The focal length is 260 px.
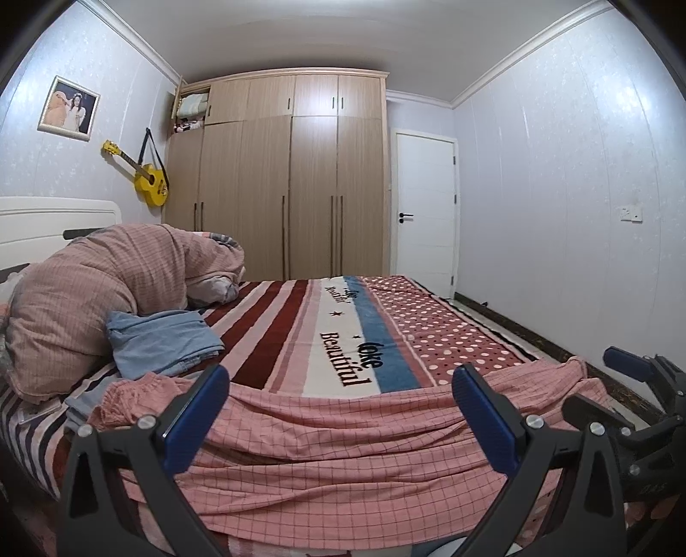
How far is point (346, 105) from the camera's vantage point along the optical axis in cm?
200.6

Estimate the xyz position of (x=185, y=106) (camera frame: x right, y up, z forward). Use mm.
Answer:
(-1511, 1771, 1757)

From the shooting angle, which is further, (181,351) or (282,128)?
(282,128)

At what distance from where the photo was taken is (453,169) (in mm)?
2756

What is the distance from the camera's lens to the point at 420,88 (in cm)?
230.8

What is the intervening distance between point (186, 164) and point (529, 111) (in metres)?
3.11

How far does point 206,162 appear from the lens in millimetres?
1997

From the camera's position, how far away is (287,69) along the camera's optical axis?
183.1cm

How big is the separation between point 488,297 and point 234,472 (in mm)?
2711

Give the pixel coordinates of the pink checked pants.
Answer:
[343,445]

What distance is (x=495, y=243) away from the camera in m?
2.23

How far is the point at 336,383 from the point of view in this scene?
497 mm

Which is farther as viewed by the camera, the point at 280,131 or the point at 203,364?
the point at 280,131

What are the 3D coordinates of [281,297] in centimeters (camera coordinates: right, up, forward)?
(-26.8, -4.0, 115.6)

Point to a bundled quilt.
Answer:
(98, 291)

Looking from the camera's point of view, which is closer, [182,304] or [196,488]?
[196,488]

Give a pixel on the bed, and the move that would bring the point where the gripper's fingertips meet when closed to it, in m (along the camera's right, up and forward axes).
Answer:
[343,325], offset (0.007, -0.079, 0.689)

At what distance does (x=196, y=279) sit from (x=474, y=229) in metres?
2.70

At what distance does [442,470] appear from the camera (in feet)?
0.83

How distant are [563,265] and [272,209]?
93.57 inches
